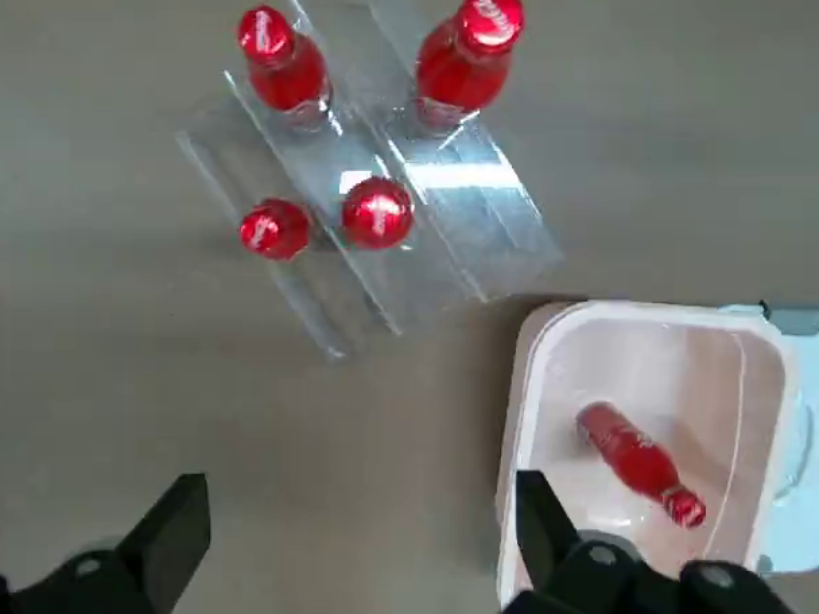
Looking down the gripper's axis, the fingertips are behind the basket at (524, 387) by 296 millimeters.
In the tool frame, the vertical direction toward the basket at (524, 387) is down.
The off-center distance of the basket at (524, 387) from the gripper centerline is 121 millimeters to the right.
